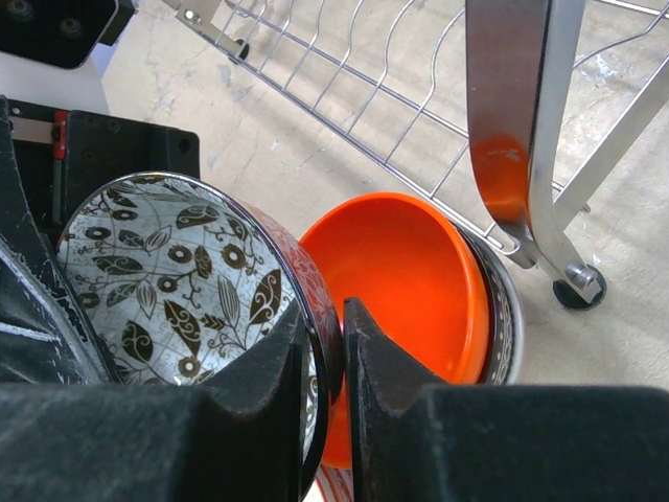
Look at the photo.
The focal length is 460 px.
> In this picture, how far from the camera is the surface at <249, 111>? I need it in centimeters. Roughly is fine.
42 cm.
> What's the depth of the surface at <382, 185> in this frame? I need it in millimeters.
317 mm.
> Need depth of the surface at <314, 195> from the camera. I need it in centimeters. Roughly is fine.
35 cm.
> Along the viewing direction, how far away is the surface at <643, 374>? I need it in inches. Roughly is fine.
8 in.
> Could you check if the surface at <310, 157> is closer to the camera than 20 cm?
No.
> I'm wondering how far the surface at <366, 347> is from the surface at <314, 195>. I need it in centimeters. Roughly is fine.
26 cm.
